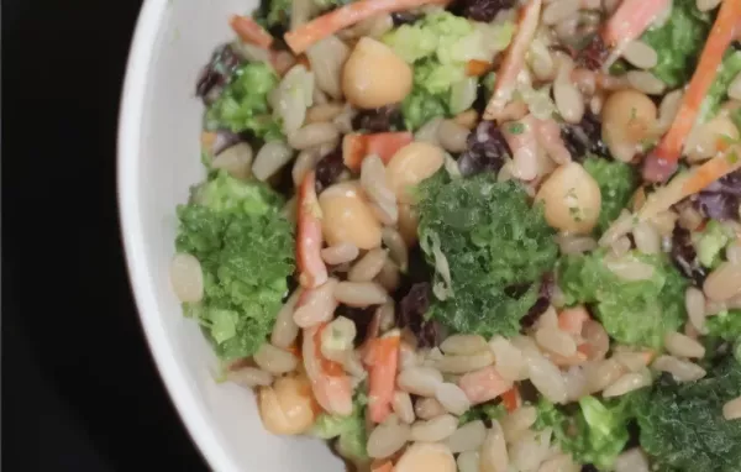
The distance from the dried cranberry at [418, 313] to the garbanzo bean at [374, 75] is 4 centimeters.
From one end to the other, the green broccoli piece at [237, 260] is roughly 3 centimeters.
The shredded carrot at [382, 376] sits 21 centimeters from the camera.
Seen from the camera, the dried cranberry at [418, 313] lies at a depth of 21 centimeters.
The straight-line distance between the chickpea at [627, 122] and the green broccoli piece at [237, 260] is 6 centimeters.
